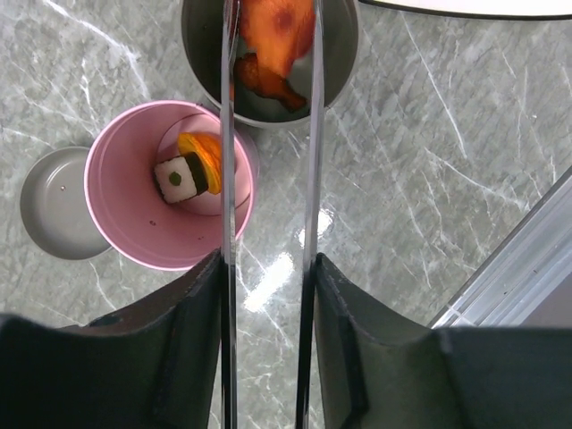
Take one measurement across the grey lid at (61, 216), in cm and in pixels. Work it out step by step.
Physical size ~ 10.7 cm
Edge pixels: (48, 153), (71, 259)
Apparent size = sqrt((71 - 48)**2 + (259 - 153)**2) = 108 px
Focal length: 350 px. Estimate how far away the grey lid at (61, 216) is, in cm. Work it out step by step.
Distance from the camera = focal length * physical size / apparent size = 350 * 10.7 / 108 = 34.7 cm
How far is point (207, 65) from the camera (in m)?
0.227
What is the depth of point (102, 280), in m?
0.387
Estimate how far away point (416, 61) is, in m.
0.353
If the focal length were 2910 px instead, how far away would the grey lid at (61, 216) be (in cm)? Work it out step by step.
Distance from the camera = focal length * physical size / apparent size = 2910 * 10.7 / 108 = 288.3 cm
